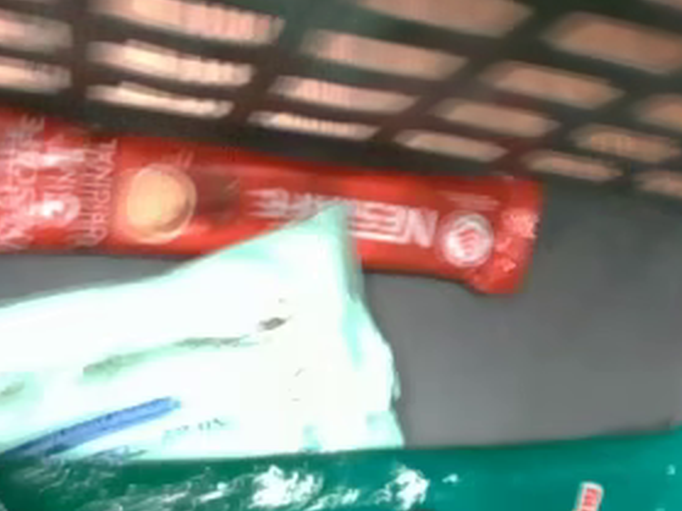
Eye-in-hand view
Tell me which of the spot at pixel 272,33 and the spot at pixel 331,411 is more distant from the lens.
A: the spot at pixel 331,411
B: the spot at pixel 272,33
A

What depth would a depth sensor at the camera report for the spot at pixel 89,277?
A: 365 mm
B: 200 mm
B

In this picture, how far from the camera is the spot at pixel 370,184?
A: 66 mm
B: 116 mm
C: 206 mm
C

